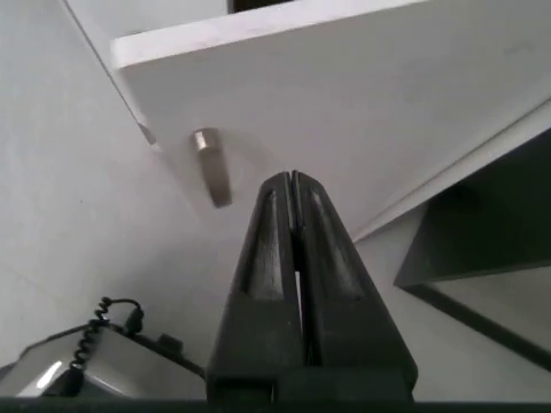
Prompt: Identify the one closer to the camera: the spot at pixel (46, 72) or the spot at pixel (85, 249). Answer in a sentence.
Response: Comparing how far the spot at pixel (46, 72) and the spot at pixel (85, 249) are from the camera, the nearer is the spot at pixel (85, 249).

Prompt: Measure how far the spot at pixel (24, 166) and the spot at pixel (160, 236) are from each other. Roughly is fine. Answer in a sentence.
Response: The estimated distance from the spot at pixel (160, 236) to the spot at pixel (24, 166) is 0.45 m.

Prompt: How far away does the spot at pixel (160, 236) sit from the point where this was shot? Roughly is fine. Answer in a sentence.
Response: The camera is separated from the spot at pixel (160, 236) by 0.97 m.

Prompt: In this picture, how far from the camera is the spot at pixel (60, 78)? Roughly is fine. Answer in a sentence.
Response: The camera is separated from the spot at pixel (60, 78) by 1.12 m.

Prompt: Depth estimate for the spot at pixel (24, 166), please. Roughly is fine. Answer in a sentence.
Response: The distance between the lens and the spot at pixel (24, 166) is 1.03 m.

